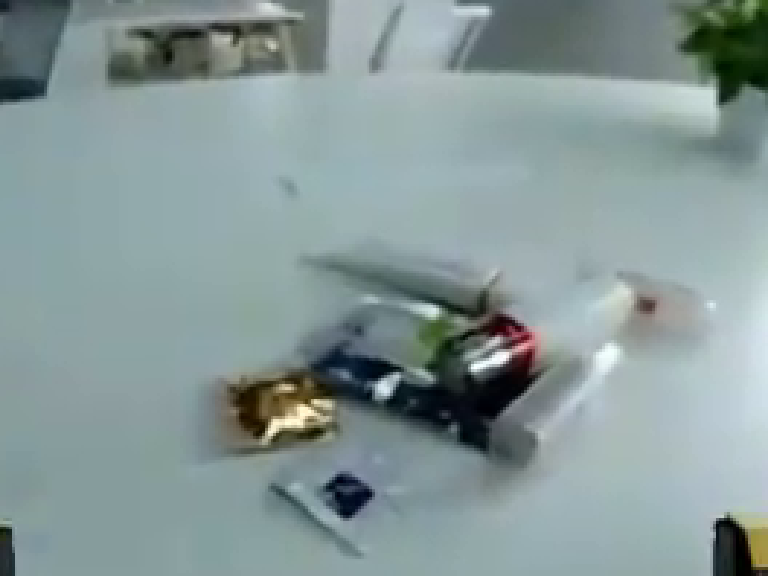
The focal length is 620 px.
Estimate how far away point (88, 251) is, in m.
0.503
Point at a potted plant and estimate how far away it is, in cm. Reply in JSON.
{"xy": [766, 45], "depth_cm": 84.5}
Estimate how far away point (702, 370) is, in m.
0.389
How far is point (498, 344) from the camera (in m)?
0.352
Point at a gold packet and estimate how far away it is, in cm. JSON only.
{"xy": [274, 411], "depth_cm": 34.1}
